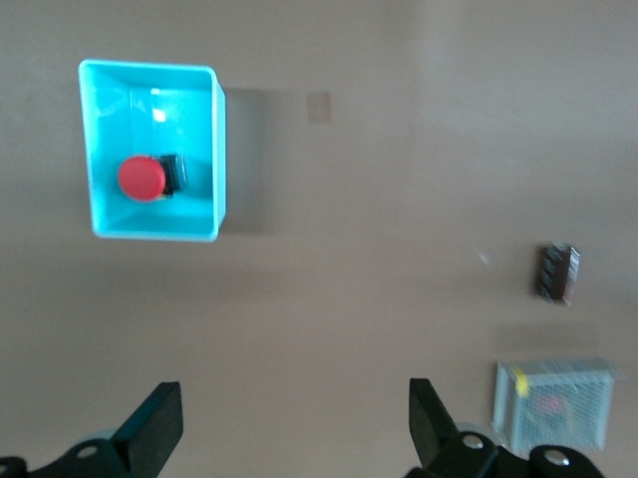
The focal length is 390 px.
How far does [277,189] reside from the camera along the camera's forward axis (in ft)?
1.33

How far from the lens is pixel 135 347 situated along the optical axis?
0.44m

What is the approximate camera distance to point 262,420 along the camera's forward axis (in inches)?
18.47

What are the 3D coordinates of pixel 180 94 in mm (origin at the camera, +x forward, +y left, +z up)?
(378, 139, 147)

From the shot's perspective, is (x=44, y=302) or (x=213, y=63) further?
(x=44, y=302)

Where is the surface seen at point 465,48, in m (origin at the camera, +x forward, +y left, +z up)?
(0.379, -0.141, 0.193)

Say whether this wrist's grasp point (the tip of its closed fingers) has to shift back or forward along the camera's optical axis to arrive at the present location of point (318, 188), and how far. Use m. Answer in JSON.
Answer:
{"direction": "forward", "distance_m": 0.242}

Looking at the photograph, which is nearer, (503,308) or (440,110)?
(440,110)

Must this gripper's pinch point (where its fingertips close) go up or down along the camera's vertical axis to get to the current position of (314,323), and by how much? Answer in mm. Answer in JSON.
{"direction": "down", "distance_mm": 29}

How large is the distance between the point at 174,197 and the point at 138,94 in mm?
106

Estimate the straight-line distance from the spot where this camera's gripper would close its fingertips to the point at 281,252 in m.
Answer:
0.26

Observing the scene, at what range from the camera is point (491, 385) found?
472 millimetres

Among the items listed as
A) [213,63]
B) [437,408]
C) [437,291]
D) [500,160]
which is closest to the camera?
[437,408]

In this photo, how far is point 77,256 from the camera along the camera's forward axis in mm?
412

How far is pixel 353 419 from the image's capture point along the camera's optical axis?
1.556 ft

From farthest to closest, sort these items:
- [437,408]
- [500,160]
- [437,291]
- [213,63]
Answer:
[437,291] → [500,160] → [213,63] → [437,408]

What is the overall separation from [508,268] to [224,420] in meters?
0.38

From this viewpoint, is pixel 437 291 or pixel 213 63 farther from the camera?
pixel 437 291

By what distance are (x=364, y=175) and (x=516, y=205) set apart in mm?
172

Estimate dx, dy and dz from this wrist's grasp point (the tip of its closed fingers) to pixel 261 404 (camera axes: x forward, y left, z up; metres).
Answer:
(0.300, 0.062, -0.133)

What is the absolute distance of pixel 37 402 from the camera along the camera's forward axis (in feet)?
1.48

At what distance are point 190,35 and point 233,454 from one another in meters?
0.48

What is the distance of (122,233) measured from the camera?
0.34m

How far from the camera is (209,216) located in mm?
406

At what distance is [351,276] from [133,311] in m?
0.25

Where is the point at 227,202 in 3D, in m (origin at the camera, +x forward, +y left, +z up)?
(0.406, 0.099, 0.043)

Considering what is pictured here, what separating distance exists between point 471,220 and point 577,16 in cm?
22.2
